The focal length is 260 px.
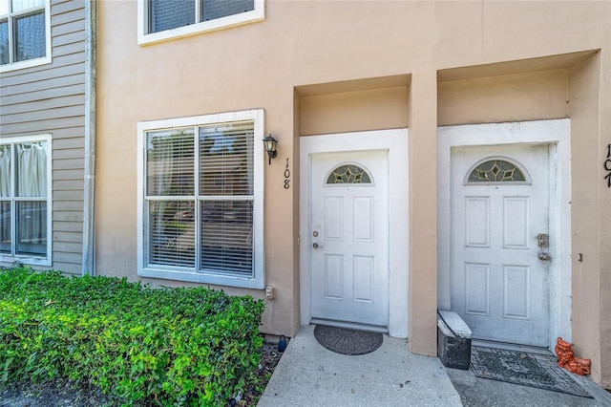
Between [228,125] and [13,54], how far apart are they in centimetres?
414

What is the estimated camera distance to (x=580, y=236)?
2404 mm

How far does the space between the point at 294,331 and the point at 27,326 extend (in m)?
2.32

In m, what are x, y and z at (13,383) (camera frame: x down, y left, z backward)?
(1.54, 2.50, -2.22)

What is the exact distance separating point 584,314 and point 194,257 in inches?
161

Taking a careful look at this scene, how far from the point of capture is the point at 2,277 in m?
2.76

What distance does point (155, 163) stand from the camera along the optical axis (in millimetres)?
3453

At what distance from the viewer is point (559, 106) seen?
256 cm

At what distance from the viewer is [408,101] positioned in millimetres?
2834

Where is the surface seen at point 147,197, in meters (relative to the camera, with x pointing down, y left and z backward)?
(-0.08, 2.10, -3.44)

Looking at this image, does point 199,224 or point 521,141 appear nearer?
point 521,141

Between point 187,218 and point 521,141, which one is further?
point 187,218

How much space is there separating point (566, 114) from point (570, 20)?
816mm

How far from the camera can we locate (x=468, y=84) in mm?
2725

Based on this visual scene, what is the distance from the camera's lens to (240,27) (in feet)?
10.0

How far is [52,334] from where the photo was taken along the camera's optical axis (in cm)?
197

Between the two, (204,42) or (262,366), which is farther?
(204,42)

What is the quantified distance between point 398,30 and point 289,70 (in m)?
1.18

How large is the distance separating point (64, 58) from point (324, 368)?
5400 millimetres

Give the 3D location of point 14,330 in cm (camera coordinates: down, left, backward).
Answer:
(102, 234, -208)

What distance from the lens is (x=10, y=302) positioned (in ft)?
7.29
